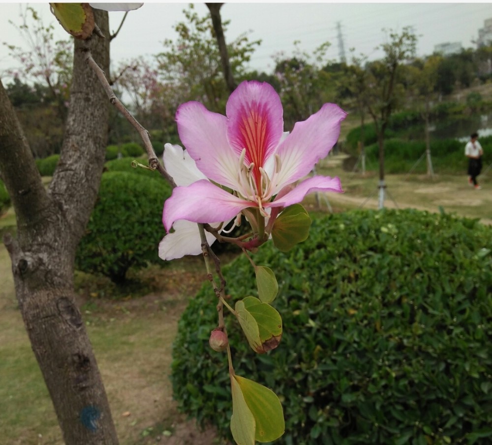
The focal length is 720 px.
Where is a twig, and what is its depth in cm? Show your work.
Position in the image: (129, 119)
Edge pixels: (84, 49), (173, 186)
Size in the image = sqrt((173 - 84)^2 + (186 - 49)^2) = 163 px
Real size: about 9.7 cm
Distance = focal length * real size / size in the image = 720 * 9.7 / 163 = 42.8 cm
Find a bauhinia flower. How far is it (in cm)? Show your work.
Position in the image: (249, 157)
Edge pixels: (165, 202), (345, 115)
Size in the image = sqrt((345 - 165)^2 + (202 - 115)^2) = 200 px
Real size: about 10.9 cm
Distance = focal length * real size / size in the image = 720 * 10.9 / 200 = 39.2 cm
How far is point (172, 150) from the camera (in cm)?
43.5
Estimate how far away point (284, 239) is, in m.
0.399
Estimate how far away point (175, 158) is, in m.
0.434
